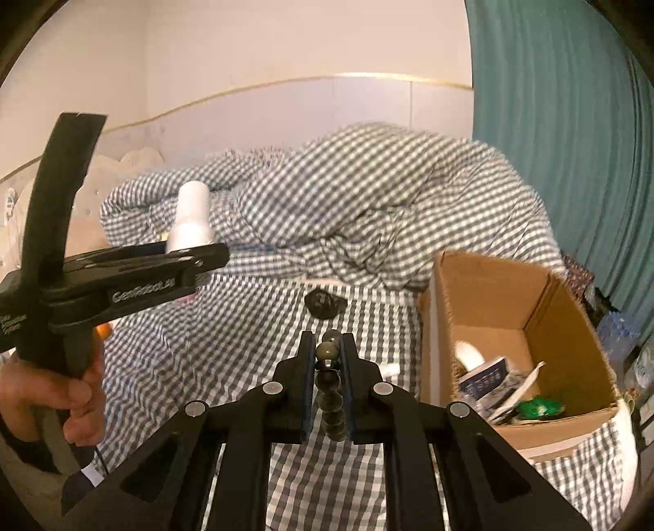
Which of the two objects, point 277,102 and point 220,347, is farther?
point 277,102

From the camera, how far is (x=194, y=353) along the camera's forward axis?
38.8 centimetres

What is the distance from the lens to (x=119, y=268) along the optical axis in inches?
3.21

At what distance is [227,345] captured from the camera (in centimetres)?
41.6

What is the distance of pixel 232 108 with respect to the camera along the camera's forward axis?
1.154 metres

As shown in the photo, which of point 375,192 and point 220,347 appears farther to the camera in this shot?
point 375,192

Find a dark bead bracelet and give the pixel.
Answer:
(328, 380)

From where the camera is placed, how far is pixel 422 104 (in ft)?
3.193

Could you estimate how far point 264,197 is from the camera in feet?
1.591

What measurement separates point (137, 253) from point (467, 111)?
1401mm

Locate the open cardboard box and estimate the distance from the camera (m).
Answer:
(531, 294), 0.326 m

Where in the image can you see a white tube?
[390,369]

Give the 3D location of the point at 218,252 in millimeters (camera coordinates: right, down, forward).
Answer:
(-75, -15, 163)

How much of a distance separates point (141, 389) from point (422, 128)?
1418 mm

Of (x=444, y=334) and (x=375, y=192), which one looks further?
(x=375, y=192)

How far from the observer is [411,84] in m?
0.925

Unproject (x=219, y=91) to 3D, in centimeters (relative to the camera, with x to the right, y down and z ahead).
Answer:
(-63.3, -107.8, 110.2)

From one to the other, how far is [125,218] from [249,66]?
1104 mm

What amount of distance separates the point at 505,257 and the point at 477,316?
15.4 cm

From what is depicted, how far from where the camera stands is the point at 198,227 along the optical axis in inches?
6.75
